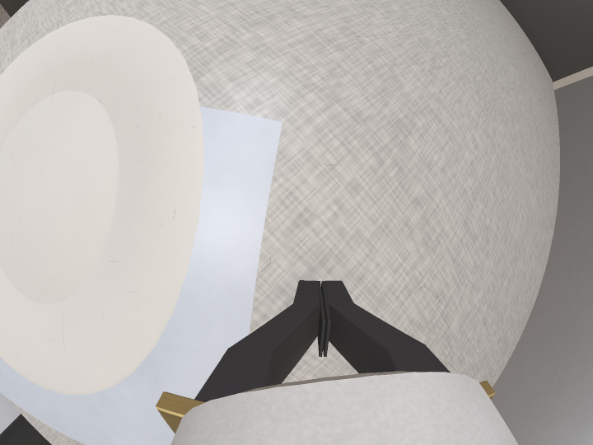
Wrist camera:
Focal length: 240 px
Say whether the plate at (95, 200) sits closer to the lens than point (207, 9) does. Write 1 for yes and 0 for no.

1

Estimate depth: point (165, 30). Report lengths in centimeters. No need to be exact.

~10 cm

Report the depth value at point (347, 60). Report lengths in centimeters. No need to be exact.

~13 cm

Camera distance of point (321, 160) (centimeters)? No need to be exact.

~13 cm

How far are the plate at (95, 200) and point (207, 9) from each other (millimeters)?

~145 mm

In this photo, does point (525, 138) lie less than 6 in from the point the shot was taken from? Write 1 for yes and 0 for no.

0

